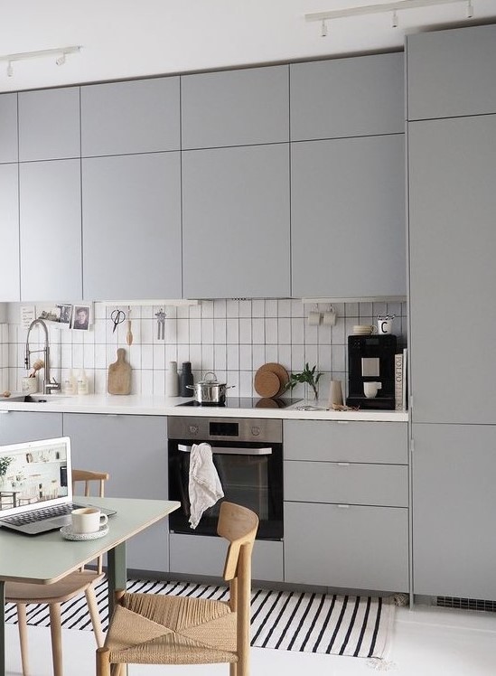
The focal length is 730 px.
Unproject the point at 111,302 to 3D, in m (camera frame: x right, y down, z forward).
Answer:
(-0.77, -0.20, 4.14)

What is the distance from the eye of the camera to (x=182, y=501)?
12.3 feet

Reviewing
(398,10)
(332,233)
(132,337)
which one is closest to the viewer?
(398,10)

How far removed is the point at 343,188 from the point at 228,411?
1246 millimetres

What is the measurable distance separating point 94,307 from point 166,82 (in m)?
1.38

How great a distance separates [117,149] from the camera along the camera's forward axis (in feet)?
13.0

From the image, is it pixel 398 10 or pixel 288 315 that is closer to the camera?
pixel 398 10

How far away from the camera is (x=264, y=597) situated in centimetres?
359

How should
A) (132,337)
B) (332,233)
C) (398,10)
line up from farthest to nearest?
1. (132,337)
2. (332,233)
3. (398,10)

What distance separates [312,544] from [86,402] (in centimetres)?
144

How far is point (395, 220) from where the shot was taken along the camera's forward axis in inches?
140

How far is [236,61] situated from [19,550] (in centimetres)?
266

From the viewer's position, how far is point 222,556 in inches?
144

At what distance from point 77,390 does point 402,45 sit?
2.63 m

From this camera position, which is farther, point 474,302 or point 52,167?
point 52,167

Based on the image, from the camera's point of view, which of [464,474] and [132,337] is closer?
[464,474]

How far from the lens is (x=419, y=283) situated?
3348 millimetres

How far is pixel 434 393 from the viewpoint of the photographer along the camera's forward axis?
3340 mm

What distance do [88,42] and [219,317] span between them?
1.62 metres

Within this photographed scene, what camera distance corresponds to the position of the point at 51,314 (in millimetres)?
4508

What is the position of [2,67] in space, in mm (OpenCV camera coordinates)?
(-1251, -1378, 3729)

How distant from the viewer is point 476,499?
329cm

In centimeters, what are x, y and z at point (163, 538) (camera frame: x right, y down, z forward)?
(-43, 103, 376)
